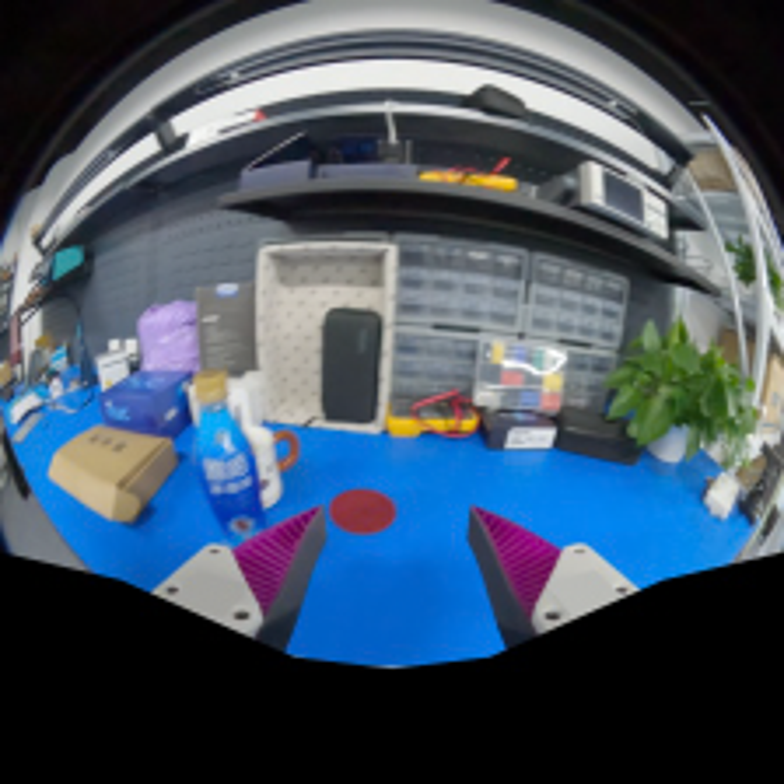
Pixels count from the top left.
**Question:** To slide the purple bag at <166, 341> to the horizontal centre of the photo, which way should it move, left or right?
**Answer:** right

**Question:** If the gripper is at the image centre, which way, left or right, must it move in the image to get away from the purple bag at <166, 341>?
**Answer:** right

